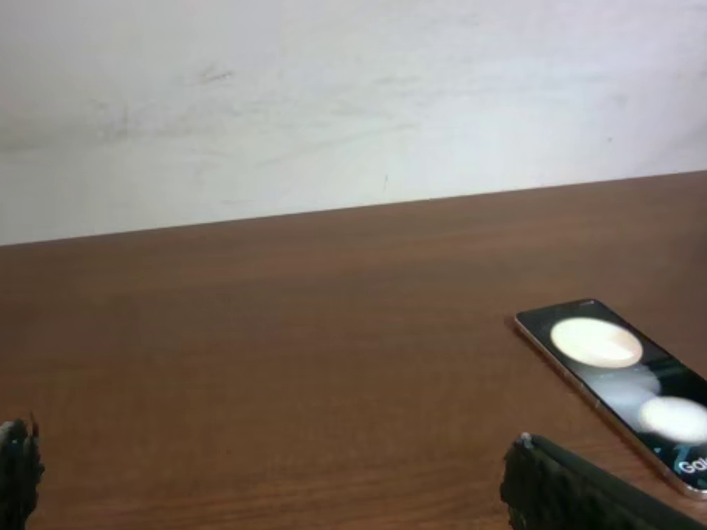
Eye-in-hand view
What is the separation between the fingertips and the phone at 703,439 (centimetres)? Roughly is fine. Format: JSON
=> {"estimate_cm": 31}
